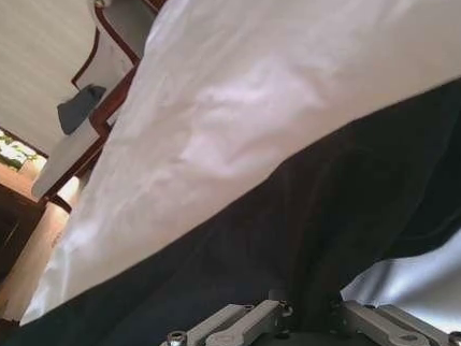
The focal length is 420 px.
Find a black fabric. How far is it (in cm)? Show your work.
Position in the image: (73, 111)
Endpoints: (60, 123), (98, 86)
Apparent size = sqrt((98 - 60)^2 + (123 - 86)^2) = 53 px
Actual size: about 44.9 cm
Distance from the camera = focal length * actual size / apparent size = 420 * 44.9 / 53 = 355.8 cm
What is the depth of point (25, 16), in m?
3.280
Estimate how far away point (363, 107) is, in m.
0.328
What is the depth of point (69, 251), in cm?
63.5
